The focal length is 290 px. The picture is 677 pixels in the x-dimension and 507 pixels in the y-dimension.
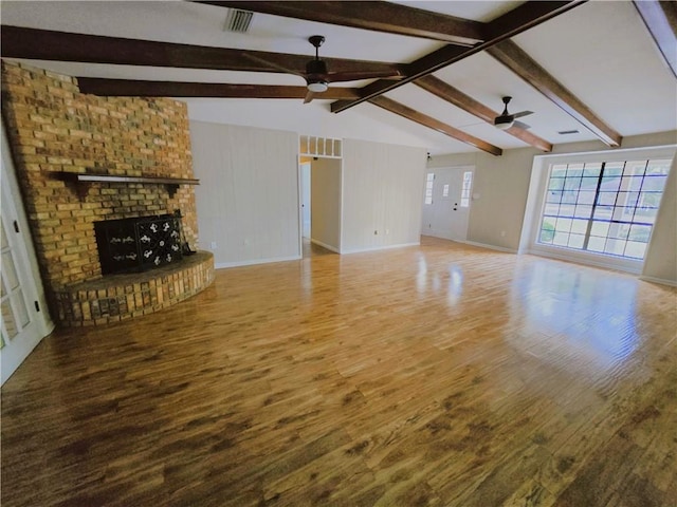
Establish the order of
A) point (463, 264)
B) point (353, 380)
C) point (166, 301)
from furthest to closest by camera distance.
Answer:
point (463, 264)
point (166, 301)
point (353, 380)

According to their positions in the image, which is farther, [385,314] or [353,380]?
[385,314]

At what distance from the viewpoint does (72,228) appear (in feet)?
9.86

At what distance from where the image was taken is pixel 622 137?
508 centimetres

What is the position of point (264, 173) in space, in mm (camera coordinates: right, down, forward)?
(-1357, -1474, 5262)

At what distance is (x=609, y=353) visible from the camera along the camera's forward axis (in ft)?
8.74

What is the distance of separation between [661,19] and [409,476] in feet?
12.6

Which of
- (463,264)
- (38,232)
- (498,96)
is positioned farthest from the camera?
(463,264)

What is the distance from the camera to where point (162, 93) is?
3.46 m

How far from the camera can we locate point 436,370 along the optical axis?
2373mm

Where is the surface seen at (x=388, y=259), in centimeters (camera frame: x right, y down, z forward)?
(106, 12, 604)

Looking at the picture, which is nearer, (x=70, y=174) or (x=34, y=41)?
(x=34, y=41)

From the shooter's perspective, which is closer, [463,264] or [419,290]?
[419,290]

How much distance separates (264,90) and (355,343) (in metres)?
3.58

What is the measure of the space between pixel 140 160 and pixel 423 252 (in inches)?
219

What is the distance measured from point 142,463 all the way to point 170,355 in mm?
1076

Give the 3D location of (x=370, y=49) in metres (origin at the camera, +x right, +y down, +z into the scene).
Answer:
(0.35, -2.25, 3.13)

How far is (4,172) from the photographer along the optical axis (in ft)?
7.98

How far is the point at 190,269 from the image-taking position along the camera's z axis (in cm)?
375

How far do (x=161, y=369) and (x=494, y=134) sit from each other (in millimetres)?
6880

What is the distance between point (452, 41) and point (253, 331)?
11.1 ft

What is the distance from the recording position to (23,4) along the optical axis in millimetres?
1908

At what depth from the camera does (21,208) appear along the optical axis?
266cm
